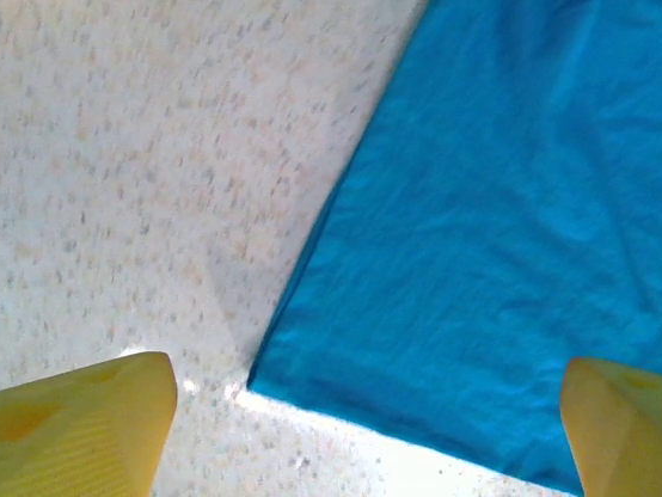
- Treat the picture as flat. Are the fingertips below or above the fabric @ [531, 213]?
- below
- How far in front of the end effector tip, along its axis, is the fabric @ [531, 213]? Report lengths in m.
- 0.155 m
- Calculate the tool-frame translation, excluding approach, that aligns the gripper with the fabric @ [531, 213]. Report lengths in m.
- right: 0.088 m; down: 0.042 m
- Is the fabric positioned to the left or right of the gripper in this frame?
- right
